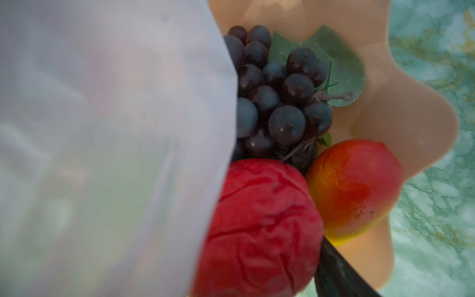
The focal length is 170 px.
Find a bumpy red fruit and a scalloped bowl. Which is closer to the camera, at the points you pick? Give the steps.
Bumpy red fruit: at (256, 226), depth: about 6.0 cm
Scalloped bowl: at (401, 123), depth: about 10.6 cm
Comparison: 6.0 < 10.6
Answer: bumpy red fruit
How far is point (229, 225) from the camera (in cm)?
6.2
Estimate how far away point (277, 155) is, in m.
0.101
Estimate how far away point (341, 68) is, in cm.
11.6
